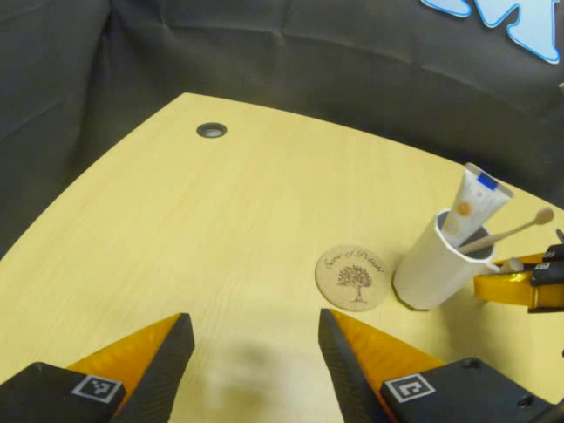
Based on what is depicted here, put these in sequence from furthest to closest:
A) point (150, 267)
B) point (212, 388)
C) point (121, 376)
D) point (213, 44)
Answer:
point (213, 44) → point (150, 267) → point (212, 388) → point (121, 376)

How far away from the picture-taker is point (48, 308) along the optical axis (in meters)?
0.225

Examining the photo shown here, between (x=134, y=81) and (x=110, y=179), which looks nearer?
(x=110, y=179)

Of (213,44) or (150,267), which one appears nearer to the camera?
(150,267)

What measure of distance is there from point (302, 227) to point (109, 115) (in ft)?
2.949

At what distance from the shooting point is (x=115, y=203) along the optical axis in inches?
14.06

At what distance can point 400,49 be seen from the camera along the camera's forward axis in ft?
1.635

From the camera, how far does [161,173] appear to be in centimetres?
41.4

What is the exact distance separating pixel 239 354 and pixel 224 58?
2.420ft

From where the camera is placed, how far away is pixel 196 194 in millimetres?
398

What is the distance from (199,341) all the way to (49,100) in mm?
851

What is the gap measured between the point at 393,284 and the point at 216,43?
73.5 centimetres

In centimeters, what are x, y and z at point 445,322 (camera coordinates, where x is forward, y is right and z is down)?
(30.6, 23.0, 17.6)

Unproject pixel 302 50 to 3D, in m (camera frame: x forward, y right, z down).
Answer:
(0.563, 0.060, -0.441)

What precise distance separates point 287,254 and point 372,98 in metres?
0.510

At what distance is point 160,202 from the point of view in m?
0.374

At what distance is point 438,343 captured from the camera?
28.3 centimetres

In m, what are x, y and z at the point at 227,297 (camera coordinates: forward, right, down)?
(0.298, -0.061, 0.113)

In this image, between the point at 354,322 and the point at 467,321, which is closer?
the point at 354,322

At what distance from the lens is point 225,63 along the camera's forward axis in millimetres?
628

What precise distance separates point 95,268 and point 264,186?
0.284 metres

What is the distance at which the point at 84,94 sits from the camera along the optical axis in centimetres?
65.6

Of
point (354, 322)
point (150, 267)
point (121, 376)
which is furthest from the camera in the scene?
point (150, 267)
